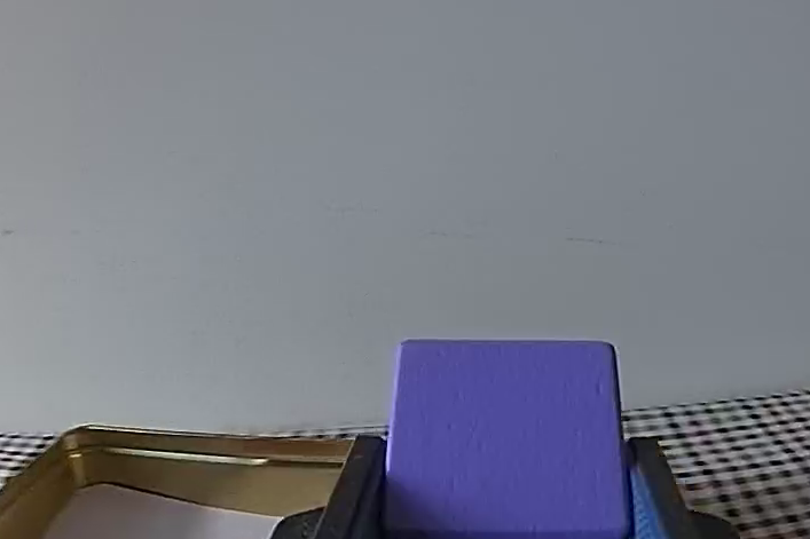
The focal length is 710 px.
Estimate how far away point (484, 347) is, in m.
0.12
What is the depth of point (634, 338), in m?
0.42
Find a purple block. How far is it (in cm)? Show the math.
Location: (502, 454)
Edge pixels: (387, 454), (623, 456)
Size in the image = sqrt((623 - 387)^2 + (456 - 454)^2) = 236 px
Actual size ≈ 3.7 cm
Distance = focal length * actual size / size in the image = 710 * 3.7 / 236 = 11.1 cm
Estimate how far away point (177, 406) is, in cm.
39.0
